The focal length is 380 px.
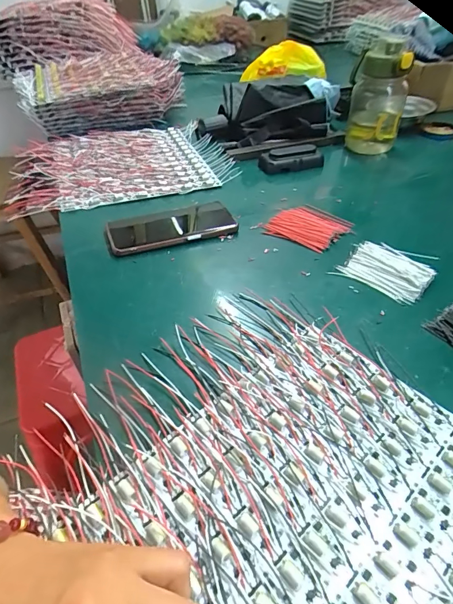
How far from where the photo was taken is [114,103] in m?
0.775

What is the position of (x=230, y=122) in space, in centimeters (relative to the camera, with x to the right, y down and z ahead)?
(0.7, -33.2, 70.5)

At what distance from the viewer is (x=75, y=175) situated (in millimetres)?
610

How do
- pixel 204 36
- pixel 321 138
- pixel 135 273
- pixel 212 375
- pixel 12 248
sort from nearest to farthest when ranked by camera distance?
pixel 212 375 → pixel 135 273 → pixel 321 138 → pixel 204 36 → pixel 12 248

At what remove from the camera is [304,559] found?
227 millimetres

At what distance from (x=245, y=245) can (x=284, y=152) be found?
0.787 feet

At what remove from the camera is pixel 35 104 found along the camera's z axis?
29.65 inches

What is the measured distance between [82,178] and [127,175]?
0.070 meters

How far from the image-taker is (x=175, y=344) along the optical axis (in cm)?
35.7

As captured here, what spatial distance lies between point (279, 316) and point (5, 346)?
1.319m

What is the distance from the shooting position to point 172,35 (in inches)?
46.30

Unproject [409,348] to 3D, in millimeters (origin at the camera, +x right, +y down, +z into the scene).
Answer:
(168, 43, 349)

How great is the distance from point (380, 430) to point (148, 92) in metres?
0.775

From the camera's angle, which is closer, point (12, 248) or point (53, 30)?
point (53, 30)

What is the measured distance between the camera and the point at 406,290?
39.9 centimetres

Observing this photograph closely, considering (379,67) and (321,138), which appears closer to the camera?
(379,67)

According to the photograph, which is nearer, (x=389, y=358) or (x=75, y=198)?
(x=389, y=358)

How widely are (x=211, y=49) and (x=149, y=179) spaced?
72.2cm

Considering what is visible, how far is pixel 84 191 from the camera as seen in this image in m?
0.579

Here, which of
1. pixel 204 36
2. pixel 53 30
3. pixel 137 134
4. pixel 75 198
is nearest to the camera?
pixel 75 198

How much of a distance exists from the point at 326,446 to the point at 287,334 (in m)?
0.110

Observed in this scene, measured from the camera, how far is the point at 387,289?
40.5 cm

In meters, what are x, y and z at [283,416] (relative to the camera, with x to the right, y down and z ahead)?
(0.044, 0.089, 0.294)
